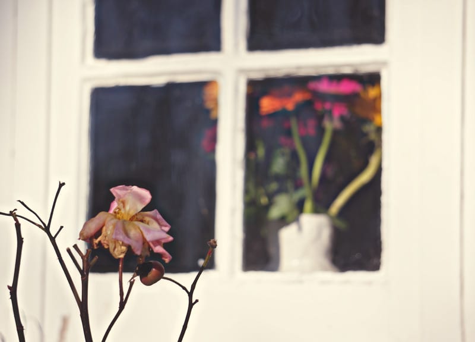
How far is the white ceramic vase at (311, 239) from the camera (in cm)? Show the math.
Endpoints: (278, 241), (332, 241)
Real size ≈ 8.1 cm
Size in pixels = 332 − 278 = 54 px
Focal length ≈ 1330 px
Depth = focal length × real size / size in pixels = 1330 × 8.1 / 54 = 199.5 cm
